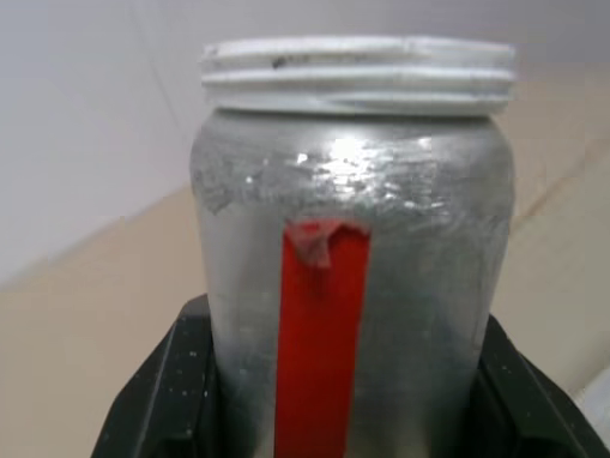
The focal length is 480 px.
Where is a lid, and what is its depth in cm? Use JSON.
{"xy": [410, 76], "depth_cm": 5.4}
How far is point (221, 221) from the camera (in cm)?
6.1
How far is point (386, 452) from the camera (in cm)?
6.3
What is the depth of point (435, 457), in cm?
6.7
